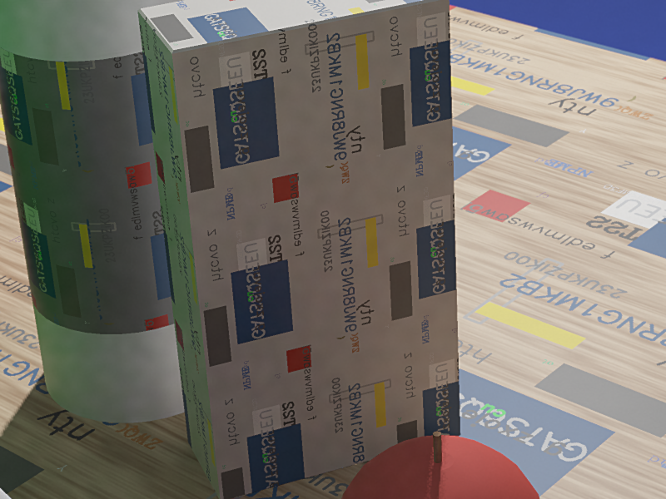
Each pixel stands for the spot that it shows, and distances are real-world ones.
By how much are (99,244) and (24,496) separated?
0.311 feet

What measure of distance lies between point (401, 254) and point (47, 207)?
0.130 meters

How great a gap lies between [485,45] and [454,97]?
68 mm

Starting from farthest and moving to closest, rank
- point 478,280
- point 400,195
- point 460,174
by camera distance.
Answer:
point 460,174, point 478,280, point 400,195

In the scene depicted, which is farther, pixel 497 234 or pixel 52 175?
pixel 497 234

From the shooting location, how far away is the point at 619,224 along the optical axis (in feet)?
2.644

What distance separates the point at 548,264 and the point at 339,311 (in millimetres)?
177

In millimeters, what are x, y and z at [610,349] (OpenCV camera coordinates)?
(109, 40, 720)

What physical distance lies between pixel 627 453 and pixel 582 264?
13.6cm

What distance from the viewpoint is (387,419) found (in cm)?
65.8

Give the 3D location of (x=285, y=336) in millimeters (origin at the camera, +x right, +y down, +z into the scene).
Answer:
(-16, 30, 625)

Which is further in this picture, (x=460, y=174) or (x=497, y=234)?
(x=460, y=174)

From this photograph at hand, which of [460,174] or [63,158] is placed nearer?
[63,158]

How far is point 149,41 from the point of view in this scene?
1.929 ft

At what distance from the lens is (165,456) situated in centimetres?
67.4

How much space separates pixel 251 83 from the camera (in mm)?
577

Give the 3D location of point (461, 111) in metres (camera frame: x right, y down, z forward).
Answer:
(0.065, -0.070, 0.916)

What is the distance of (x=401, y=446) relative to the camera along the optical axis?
1.875 feet

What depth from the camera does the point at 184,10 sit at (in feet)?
1.936

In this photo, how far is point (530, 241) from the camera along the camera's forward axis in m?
0.797

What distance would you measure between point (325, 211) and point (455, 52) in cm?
38.8

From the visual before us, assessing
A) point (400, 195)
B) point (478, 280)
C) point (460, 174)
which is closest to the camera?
point (400, 195)

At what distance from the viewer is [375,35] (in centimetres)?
58.5
